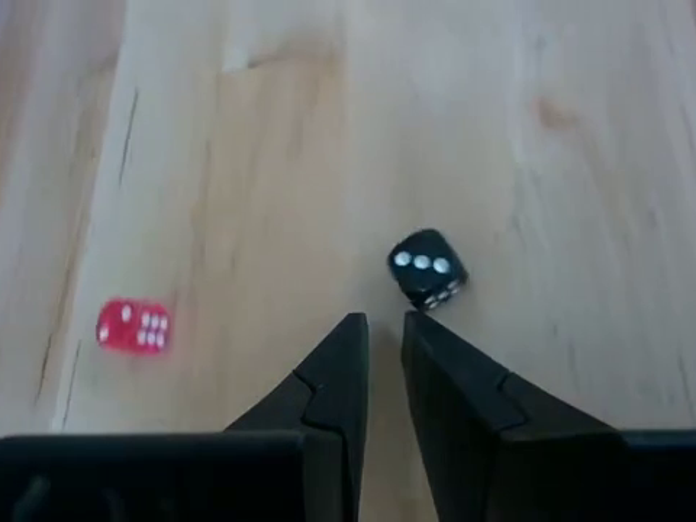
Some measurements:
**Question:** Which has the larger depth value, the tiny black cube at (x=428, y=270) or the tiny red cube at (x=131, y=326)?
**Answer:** tiny red cube

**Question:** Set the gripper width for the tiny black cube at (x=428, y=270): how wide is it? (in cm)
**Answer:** 1.5

